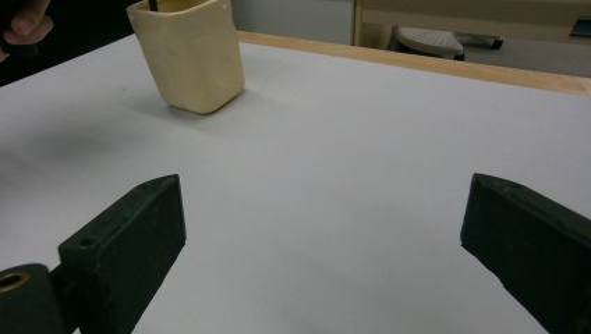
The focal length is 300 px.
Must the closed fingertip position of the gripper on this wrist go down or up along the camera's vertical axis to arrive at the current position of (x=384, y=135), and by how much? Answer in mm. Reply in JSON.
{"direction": "up", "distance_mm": 36}

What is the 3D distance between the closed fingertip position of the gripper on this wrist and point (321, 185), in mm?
134

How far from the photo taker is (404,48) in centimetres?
183.9

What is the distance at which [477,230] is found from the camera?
91 millimetres

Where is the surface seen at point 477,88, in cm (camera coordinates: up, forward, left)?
(8.9, 34.1, -20.7)

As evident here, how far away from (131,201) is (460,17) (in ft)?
4.803

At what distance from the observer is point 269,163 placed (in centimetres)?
27.1

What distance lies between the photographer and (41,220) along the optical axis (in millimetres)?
240

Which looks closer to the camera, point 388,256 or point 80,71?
point 388,256

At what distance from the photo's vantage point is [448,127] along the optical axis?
11.49 inches

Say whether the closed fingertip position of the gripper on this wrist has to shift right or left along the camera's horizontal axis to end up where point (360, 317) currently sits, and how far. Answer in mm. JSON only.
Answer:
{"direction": "right", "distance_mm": 28}

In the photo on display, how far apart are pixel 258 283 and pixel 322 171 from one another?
0.108 metres

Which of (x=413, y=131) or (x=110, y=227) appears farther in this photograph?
(x=413, y=131)

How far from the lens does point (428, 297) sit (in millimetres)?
173

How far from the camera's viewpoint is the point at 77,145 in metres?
0.316

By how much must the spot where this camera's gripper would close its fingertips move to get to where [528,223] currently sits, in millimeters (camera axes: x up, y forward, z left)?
(-7, -39, -48)

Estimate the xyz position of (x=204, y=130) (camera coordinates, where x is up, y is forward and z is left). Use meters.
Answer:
(0.038, 0.319, 0.096)

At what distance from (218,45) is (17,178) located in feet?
0.747

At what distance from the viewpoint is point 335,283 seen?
0.603 feet

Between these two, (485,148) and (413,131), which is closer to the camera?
(485,148)

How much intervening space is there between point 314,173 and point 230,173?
0.239 feet

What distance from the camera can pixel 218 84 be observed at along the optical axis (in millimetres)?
325

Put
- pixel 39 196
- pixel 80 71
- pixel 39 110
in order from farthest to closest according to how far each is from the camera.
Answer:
pixel 80 71, pixel 39 110, pixel 39 196

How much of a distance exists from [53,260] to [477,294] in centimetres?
27.6

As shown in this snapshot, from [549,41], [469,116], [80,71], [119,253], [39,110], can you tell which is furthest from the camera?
[549,41]

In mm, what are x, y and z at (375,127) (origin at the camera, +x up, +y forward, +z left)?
(39, 301, -80)

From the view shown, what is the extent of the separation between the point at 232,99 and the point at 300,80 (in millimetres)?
91
